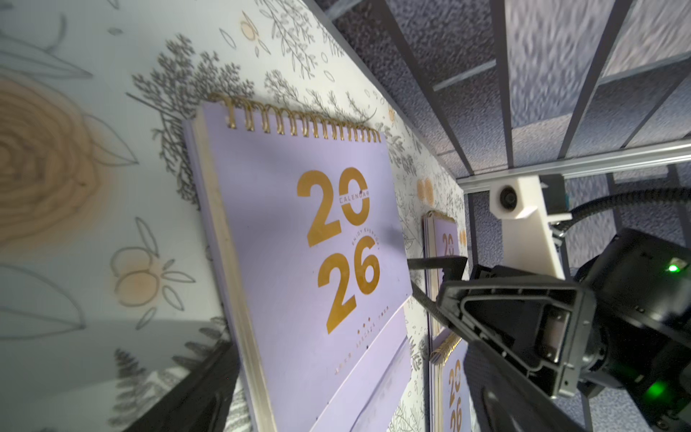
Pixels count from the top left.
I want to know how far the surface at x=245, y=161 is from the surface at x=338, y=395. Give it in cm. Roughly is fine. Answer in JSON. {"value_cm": 14}
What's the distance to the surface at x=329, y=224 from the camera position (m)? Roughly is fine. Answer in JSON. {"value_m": 0.14}
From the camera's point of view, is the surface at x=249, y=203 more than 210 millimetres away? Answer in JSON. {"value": false}
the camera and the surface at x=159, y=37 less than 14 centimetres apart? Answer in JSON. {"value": true}
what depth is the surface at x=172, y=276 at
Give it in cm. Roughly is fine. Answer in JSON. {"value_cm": 8}
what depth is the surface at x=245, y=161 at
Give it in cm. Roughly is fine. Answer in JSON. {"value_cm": 10}
